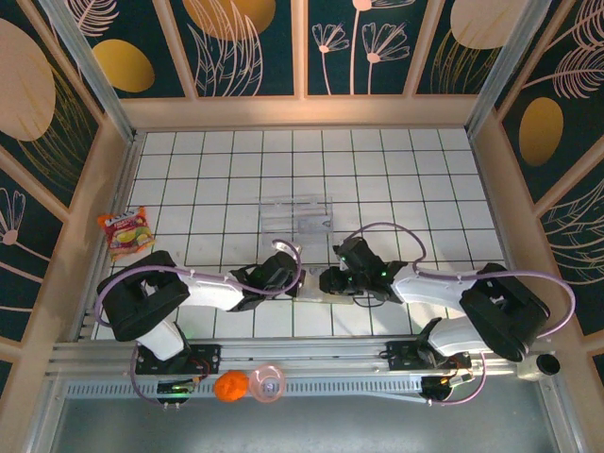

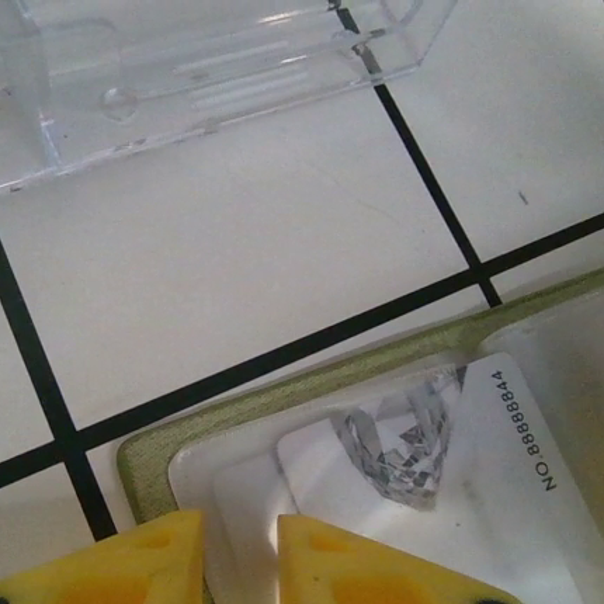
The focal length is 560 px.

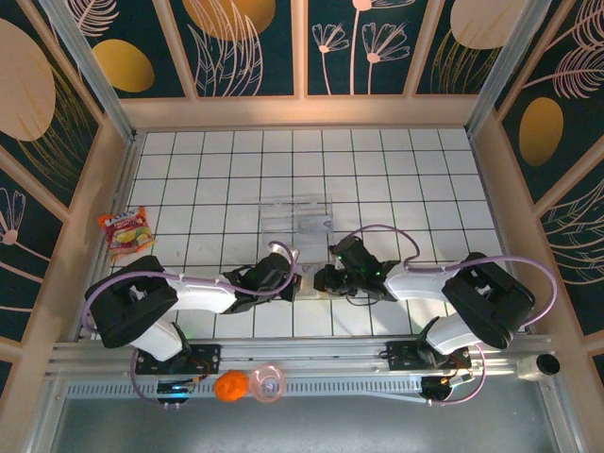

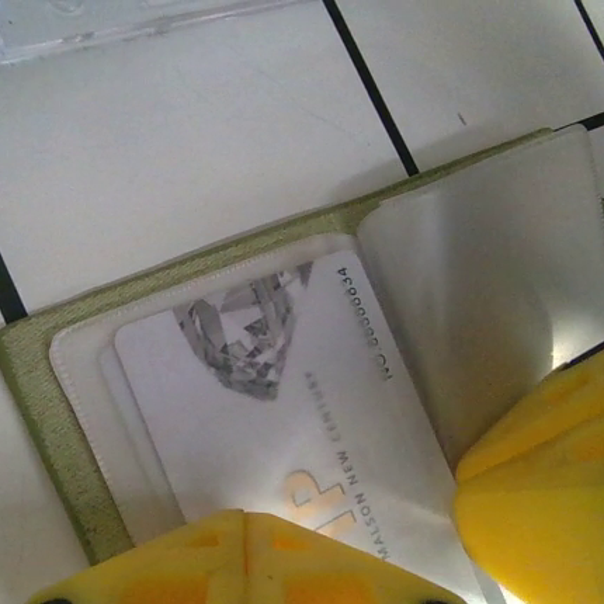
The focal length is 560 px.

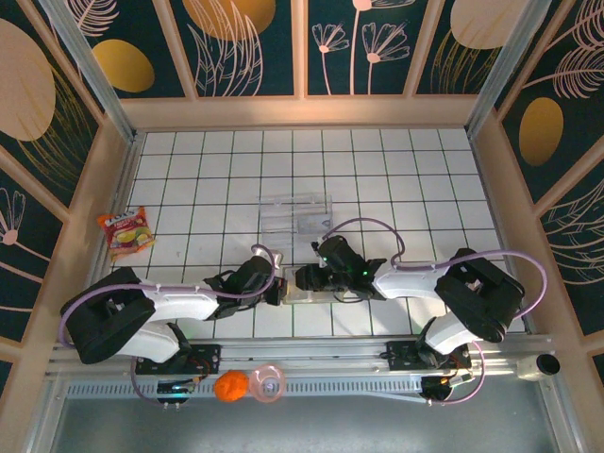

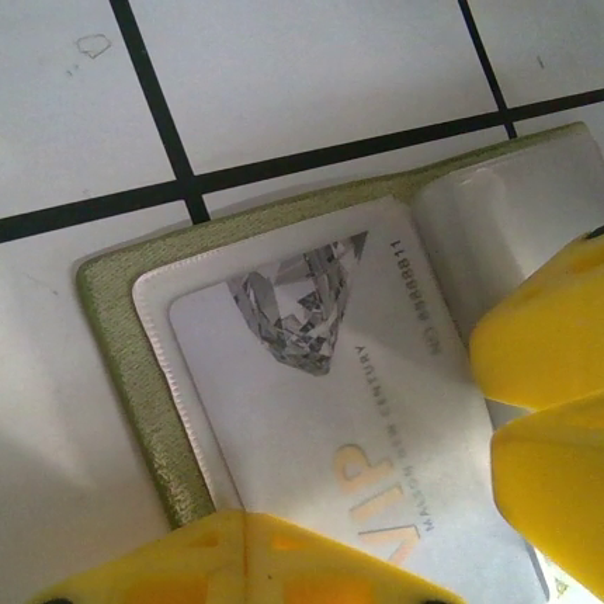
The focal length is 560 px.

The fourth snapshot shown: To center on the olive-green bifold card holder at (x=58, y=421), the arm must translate left.
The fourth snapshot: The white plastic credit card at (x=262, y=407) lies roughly 2.3 centimeters from the fingertips.
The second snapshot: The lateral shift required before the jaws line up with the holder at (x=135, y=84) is 2.2 centimeters to the left.
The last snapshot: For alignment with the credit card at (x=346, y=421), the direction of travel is right.
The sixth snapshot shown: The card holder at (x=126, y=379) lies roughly 3.3 centimeters from the fingertips.
